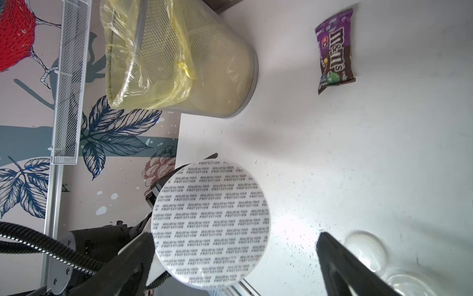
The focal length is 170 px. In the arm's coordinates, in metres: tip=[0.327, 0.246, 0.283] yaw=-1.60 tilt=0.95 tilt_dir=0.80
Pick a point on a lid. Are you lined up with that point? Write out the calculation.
Lid: pixel (211, 221)
Where the gripper would land if lowered straight down: (265, 228)
Error right in the picture ≈ -0.027 m
Error up in the picture ≈ 0.003 m
Picture right, in the arm's axes = (cos(yaw), sin(yaw)) = (cos(-1.60), sin(-1.60)) = (-0.029, -1.000)
Picture up, in the arm's axes = (-sin(yaw), cos(yaw)) = (1.000, -0.029)
Move = error right · picture right + error up · picture up = -0.027 · (-0.029, -1.000) + 0.003 · (1.000, -0.029) = (0.004, 0.027) m
Target = tip + move = (0.327, 0.246) + (0.004, 0.027) = (0.331, 0.273) m
Length of the move = √(0.004² + 0.027²) = 0.027 m
Lined up (within 0.02 m)? 0.027 ≥ 0.02, so no
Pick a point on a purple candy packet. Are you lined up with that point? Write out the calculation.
Purple candy packet: pixel (335, 50)
Where the gripper would land if lowered straight down: (265, 228)
Error right in the picture ≈ 0.000 m
Error up in the picture ≈ 0.225 m
Picture right, in the arm's axes = (cos(yaw), sin(yaw)) = (cos(-1.60), sin(-1.60)) = (-0.029, -1.000)
Picture up, in the arm's axes = (-sin(yaw), cos(yaw)) = (1.000, -0.029)
Move = error right · picture right + error up · picture up = 0.000 · (-0.029, -1.000) + 0.225 · (1.000, -0.029) = (0.225, -0.007) m
Target = tip + move = (0.327, 0.246) + (0.225, -0.007) = (0.552, 0.239) m
Length of the move = √(0.225² + (-0.007)²) = 0.225 m
Lined up (within 0.02 m)? 0.225 ≥ 0.02, so no
